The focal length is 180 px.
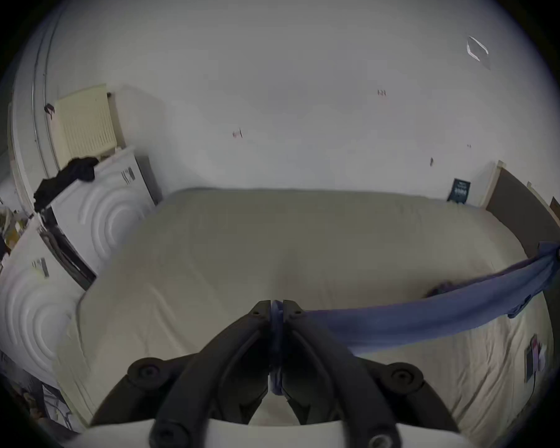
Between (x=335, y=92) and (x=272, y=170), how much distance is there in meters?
0.462

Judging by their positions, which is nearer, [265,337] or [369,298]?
[265,337]

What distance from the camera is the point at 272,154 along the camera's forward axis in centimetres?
78.1

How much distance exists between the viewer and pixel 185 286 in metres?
0.400

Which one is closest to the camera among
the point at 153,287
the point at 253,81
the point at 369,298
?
the point at 369,298

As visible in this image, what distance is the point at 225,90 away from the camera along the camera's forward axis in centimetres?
60.8

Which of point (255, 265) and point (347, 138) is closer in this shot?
point (255, 265)

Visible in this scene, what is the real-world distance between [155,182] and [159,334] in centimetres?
101.1

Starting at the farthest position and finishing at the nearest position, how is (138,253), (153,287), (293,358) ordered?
(138,253) > (153,287) > (293,358)

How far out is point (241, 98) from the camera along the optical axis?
0.630 m

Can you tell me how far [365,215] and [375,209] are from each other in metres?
0.076

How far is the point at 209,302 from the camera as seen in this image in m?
0.364

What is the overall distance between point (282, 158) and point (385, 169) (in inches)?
19.65

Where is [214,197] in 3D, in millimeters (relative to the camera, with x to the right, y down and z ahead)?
(-303, -125, 782)

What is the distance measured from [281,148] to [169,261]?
643 mm

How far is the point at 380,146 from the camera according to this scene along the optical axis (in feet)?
2.198

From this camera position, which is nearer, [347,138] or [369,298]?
[369,298]

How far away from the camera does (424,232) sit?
502 mm

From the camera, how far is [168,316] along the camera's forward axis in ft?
1.076

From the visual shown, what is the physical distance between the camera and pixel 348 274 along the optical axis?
1.337 ft

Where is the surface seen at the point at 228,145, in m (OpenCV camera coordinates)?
(-0.245, -0.378, 0.775)

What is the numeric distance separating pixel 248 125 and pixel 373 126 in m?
0.553

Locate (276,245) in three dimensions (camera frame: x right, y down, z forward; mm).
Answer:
(-11, 62, 510)
